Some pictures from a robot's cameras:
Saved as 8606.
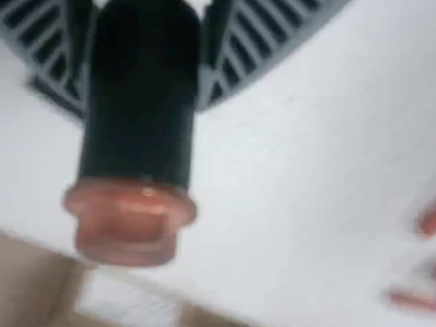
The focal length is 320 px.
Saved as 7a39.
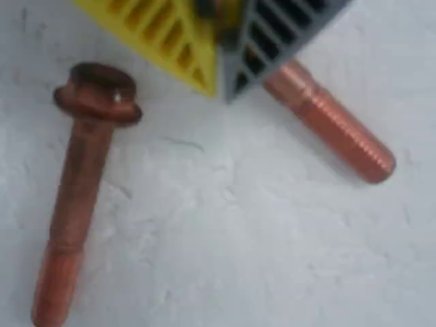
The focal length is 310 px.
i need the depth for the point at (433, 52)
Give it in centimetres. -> 11.8
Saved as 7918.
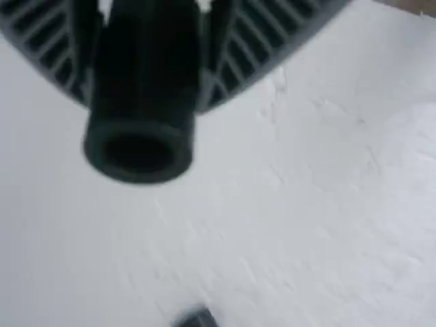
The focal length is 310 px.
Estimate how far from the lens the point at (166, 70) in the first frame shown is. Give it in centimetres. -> 10.9
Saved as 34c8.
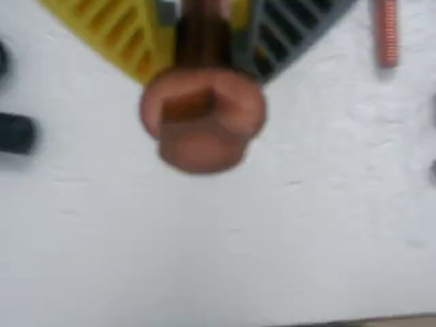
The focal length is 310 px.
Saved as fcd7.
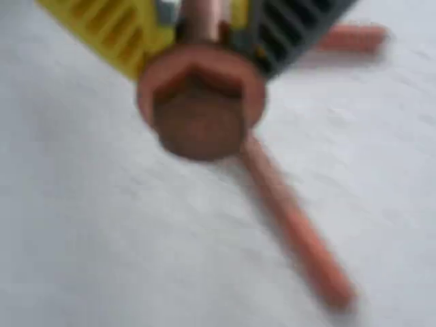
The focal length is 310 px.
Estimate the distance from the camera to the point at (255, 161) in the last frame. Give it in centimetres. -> 19.8
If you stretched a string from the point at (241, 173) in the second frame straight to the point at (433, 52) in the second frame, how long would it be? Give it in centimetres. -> 8.7
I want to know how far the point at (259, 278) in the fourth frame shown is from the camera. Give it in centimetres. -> 27.9
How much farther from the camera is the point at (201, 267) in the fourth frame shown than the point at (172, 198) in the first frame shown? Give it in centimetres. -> 17.9
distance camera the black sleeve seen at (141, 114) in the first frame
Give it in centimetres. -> 10.2
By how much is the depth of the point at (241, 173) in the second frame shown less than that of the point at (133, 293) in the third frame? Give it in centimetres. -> 15.7
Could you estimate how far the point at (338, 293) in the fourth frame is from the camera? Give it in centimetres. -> 28.0
